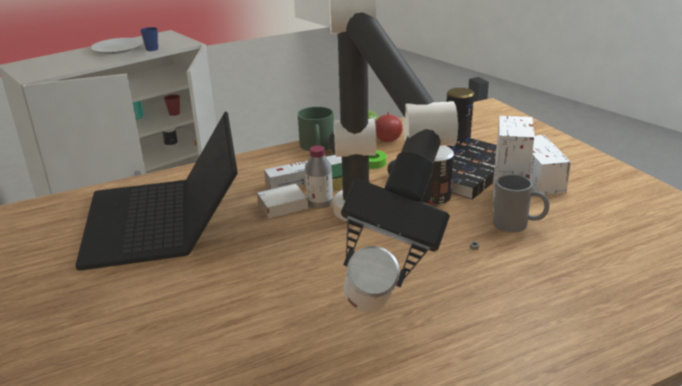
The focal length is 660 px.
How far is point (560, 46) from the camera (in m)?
4.32
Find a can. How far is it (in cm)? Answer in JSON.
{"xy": [371, 278], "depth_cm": 92.3}
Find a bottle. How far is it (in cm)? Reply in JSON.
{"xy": [318, 179], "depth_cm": 135.1}
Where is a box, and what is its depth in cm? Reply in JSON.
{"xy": [548, 167], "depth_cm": 137.5}
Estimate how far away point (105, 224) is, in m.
1.33
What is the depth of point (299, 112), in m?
1.64
